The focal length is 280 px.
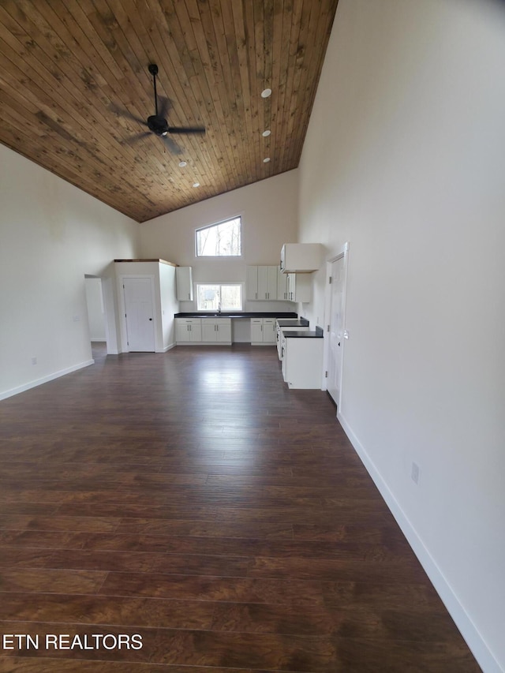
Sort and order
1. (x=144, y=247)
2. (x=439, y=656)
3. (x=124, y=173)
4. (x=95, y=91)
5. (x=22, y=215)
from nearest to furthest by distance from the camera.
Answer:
(x=439, y=656) < (x=95, y=91) < (x=22, y=215) < (x=124, y=173) < (x=144, y=247)

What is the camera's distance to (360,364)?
2.62m

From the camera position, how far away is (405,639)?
4.03ft

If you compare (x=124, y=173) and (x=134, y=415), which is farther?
(x=124, y=173)

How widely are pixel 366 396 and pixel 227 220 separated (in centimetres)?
721

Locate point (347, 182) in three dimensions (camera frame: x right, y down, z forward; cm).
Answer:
(104, -168, 304)

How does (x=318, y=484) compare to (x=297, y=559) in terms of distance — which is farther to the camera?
(x=318, y=484)

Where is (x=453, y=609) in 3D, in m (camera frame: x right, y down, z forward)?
(0.94, 1.28, 1.30)

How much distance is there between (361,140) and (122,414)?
4.01m

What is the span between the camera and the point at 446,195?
4.53 feet

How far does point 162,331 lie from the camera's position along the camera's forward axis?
723 centimetres

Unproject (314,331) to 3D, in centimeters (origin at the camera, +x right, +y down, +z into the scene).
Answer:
(110, -8, 493)

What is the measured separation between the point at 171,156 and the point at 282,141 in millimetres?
2451

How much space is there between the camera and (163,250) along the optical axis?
8352 millimetres

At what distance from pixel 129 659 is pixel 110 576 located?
419 millimetres

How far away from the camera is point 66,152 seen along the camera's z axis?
4488mm

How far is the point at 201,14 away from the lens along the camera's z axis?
114 inches

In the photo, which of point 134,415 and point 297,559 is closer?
point 297,559

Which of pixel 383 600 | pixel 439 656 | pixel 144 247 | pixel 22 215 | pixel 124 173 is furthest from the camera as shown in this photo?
pixel 144 247

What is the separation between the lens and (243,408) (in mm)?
3688

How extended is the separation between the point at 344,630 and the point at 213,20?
5090 mm

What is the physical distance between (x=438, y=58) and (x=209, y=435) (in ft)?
10.7

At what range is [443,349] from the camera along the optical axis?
139 cm
